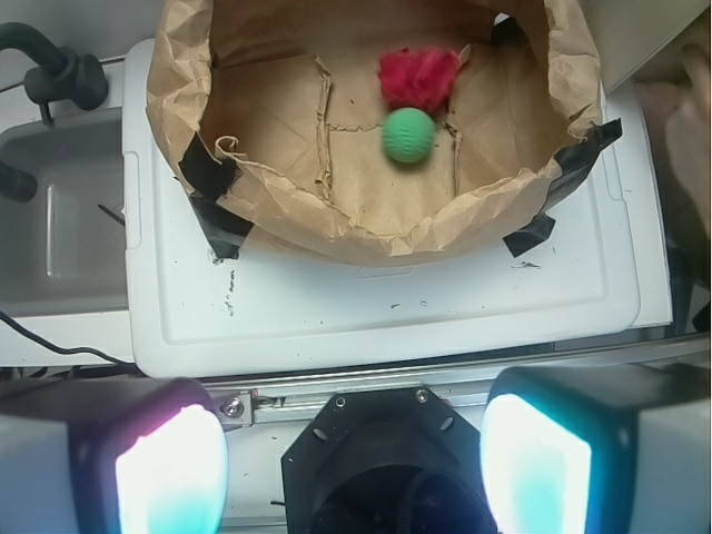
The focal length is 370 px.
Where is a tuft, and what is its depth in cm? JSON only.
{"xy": [418, 77], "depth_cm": 26.1}
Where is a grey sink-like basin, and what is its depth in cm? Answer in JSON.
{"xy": [56, 223], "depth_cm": 31.3}
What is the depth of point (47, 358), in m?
0.292
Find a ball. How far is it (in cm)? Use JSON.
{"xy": [407, 136], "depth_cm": 26.9}
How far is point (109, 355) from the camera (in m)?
0.292
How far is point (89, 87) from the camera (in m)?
0.294
